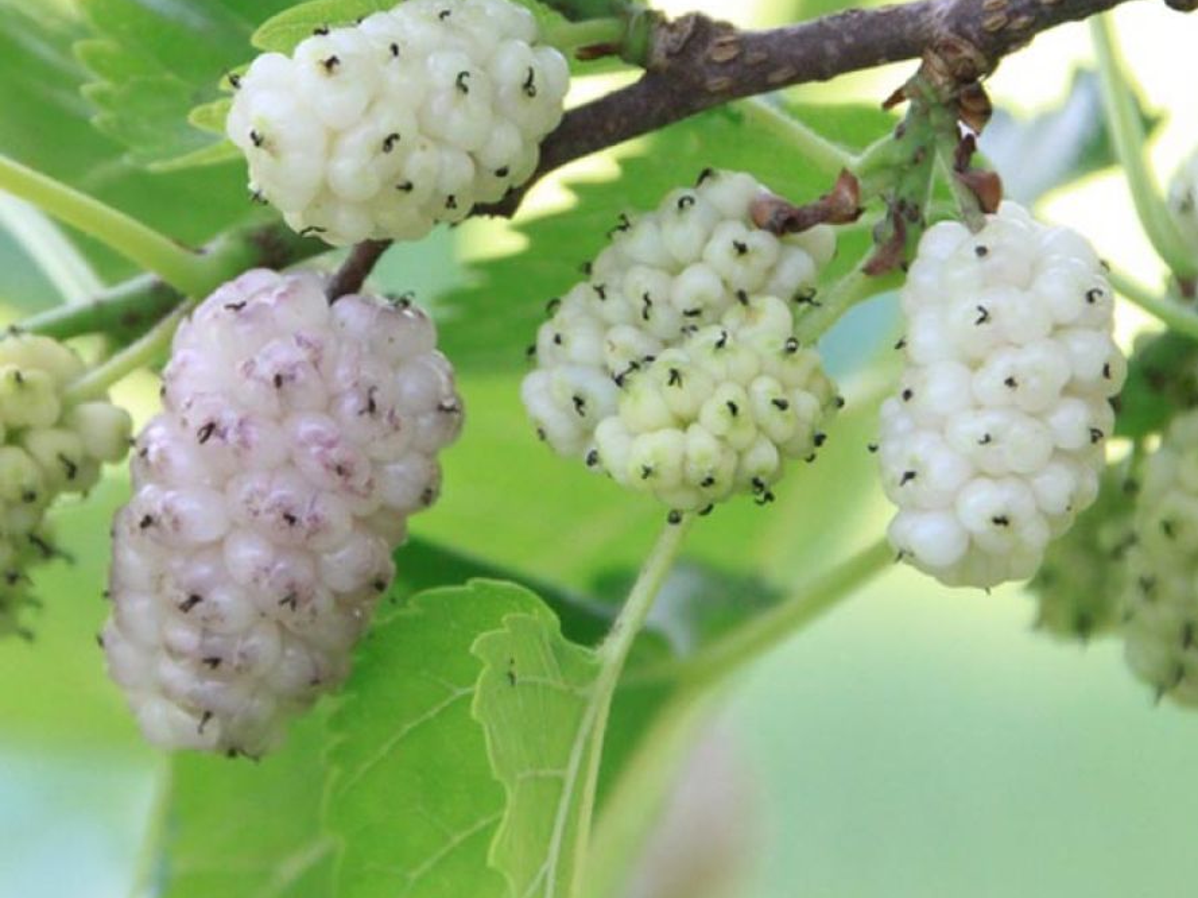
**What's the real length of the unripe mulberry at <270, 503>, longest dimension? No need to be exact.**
1 inch

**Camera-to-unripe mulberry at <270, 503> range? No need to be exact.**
7 inches

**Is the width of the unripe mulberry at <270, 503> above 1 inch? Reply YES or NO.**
NO

